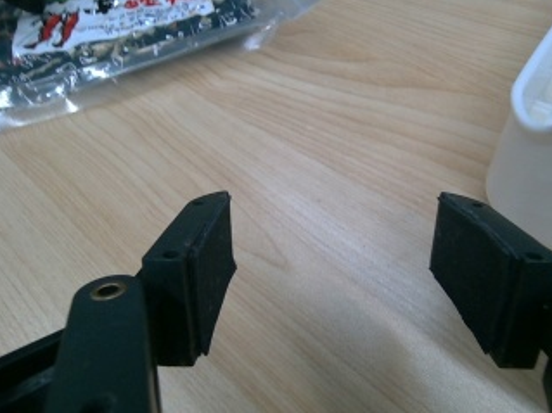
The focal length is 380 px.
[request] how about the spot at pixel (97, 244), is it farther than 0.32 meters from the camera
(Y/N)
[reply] N
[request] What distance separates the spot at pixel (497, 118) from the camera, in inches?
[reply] I'd estimate 7.0 inches.
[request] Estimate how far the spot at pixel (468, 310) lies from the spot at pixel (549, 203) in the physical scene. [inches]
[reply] ~2.1 inches
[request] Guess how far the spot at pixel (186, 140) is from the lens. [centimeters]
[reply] Approximately 19.0 centimeters.
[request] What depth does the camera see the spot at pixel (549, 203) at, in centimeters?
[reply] Somewhere near 10.9 centimeters.
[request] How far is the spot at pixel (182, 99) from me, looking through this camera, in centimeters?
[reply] It's roughly 20.9 centimeters from the lens.
